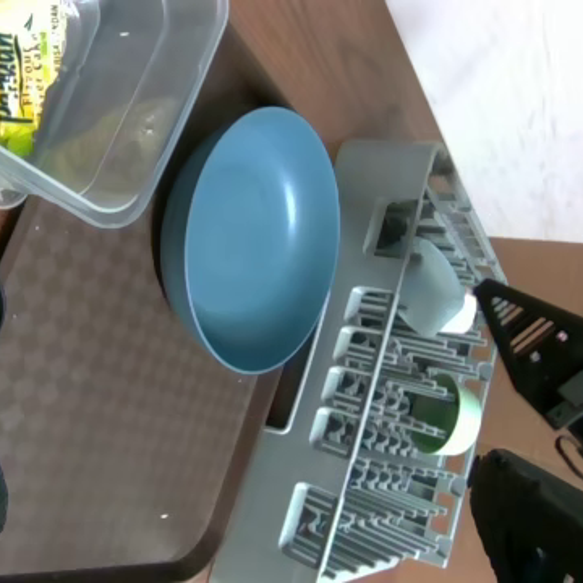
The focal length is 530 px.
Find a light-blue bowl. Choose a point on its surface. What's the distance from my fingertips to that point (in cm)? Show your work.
Where the fingertips would meet: pixel (229, 479), depth ≈ 9.5 cm
Light-blue bowl: pixel (251, 219), depth ≈ 44.8 cm
Ahead = object depth - fingertip depth = 44.8 - 9.5 = 35.3 cm
Right of the fingertips ≈ 1.5 cm
Down from the fingertips ≈ -9.6 cm
Straight-line distance = sqrt(ahead^2 + right^2 + down^2) = sqrt(35.3^2 + 1.5^2 + (-9.6)^2) = 36.6 cm
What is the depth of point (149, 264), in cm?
37.0
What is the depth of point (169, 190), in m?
0.373
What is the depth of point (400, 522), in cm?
76.3
